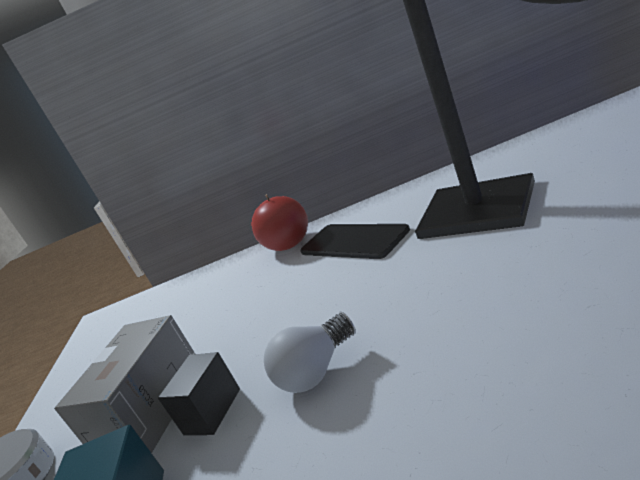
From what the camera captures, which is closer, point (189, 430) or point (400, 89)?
point (189, 430)

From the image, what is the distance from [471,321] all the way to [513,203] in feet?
0.619

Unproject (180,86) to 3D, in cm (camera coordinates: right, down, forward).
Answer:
(-27.0, -29.8, 103.9)

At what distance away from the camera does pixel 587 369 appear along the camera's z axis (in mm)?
387

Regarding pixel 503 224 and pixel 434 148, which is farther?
pixel 434 148

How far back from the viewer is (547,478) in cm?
32.8

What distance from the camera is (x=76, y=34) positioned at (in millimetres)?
987

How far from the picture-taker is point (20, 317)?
3.709 meters

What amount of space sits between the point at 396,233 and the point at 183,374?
31.2cm

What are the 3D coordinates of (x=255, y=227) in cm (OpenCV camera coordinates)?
(-9.0, -1.8, 75.1)

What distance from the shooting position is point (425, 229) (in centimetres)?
63.9

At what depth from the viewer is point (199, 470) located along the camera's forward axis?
452mm

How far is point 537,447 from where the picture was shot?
1.143ft

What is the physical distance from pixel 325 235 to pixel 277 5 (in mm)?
504

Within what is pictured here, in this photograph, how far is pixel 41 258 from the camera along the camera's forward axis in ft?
16.202

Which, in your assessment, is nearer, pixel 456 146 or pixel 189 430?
pixel 189 430

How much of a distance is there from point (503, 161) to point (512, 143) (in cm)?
6.1
